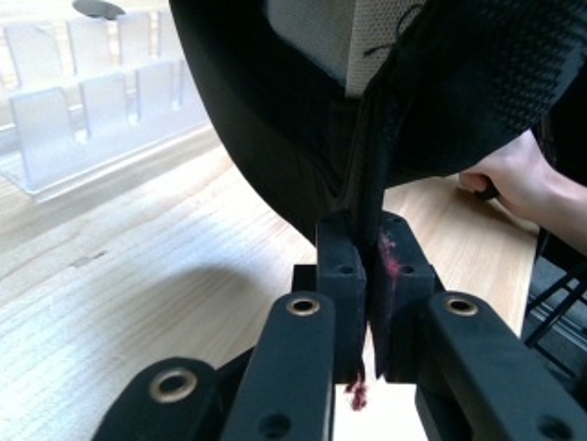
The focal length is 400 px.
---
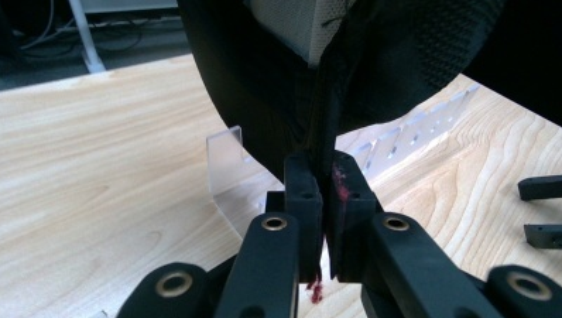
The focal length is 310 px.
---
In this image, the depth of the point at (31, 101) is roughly 31.5 centimeters.
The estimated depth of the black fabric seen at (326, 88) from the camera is 8.4 centimeters.
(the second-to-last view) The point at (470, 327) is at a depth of 6.4 centimeters.
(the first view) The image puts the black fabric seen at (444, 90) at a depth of 7.6 centimeters.
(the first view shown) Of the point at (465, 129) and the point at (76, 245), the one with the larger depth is the point at (76, 245).
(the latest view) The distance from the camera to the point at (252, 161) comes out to 26.0 centimeters.
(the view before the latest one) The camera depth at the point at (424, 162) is 9.0 centimeters.
